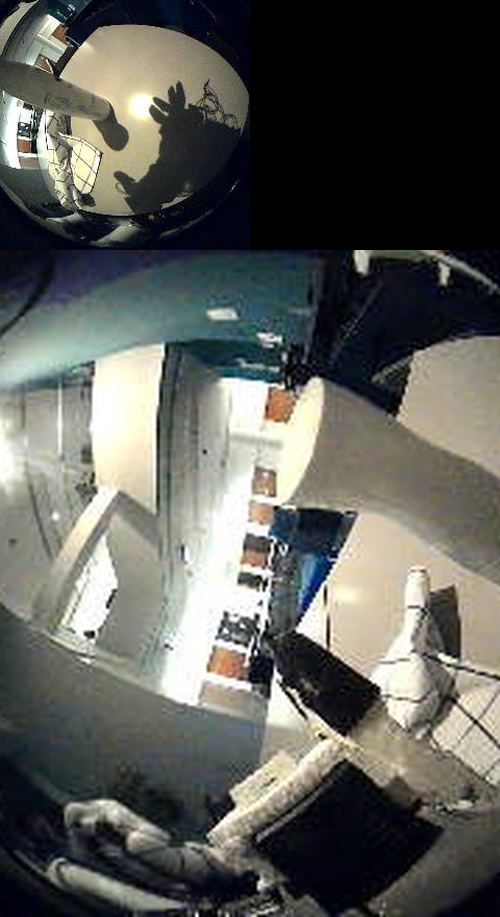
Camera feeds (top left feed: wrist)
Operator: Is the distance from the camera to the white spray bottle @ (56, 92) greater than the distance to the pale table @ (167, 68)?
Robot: no
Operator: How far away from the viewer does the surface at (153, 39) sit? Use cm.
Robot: 11.7 centimetres
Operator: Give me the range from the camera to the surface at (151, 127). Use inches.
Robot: 5.1 inches
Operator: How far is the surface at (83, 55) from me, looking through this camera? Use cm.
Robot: 25.7 centimetres
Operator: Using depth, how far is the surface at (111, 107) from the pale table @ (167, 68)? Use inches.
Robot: 5.5 inches
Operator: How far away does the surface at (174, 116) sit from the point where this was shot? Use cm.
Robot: 11.3 centimetres
